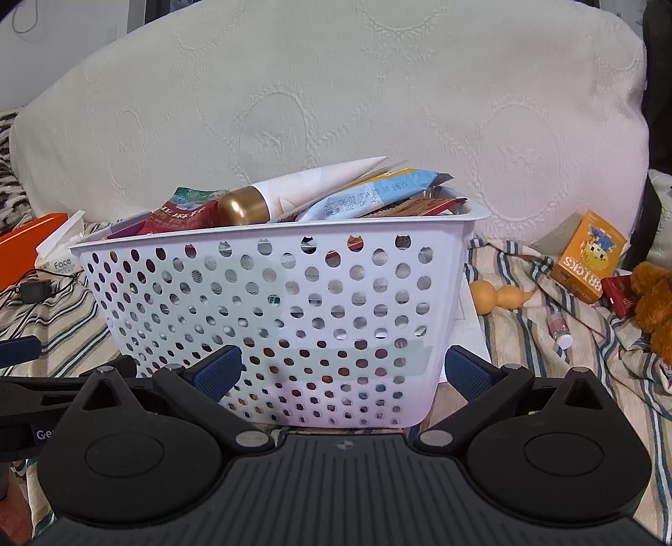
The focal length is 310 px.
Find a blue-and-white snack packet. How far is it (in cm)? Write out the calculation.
Position in the image: (378, 198)
Opposite edges: (367, 182), (376, 210)
Size in the image = sqrt((376 - 367)^2 + (210 - 182)^2) = 29 px
Actual size ≈ 2.2 cm
Distance from the camera = focal length * actual size / size in the image = 310 * 2.2 / 29 = 23.5 cm
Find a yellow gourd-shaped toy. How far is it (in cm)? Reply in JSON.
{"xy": [498, 296], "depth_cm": 35.1}
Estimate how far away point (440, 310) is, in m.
0.16
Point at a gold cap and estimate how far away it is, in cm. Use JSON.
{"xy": [243, 206], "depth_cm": 20.5}
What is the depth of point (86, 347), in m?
0.30
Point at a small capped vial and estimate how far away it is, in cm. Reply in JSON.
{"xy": [559, 330], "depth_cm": 29.2}
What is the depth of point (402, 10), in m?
0.34
